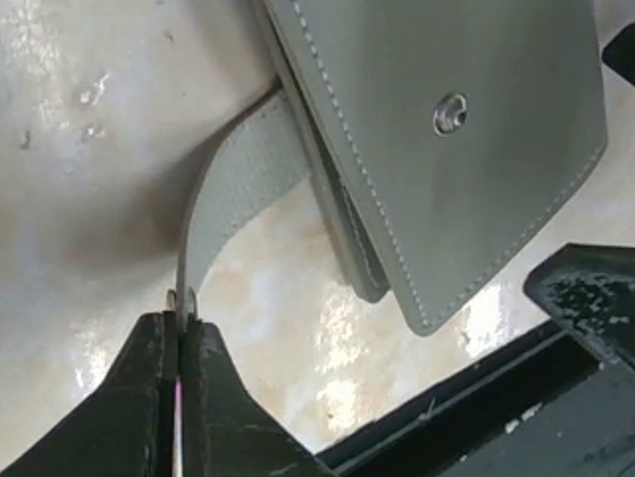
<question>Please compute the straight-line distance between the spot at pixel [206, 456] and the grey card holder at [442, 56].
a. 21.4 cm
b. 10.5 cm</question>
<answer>b</answer>
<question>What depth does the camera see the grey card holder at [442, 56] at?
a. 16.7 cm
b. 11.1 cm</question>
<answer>a</answer>
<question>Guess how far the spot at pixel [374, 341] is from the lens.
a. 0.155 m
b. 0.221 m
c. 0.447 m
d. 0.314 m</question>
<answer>b</answer>
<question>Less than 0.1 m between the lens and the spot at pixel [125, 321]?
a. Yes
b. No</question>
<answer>b</answer>
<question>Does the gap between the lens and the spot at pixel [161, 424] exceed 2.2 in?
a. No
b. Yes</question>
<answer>b</answer>
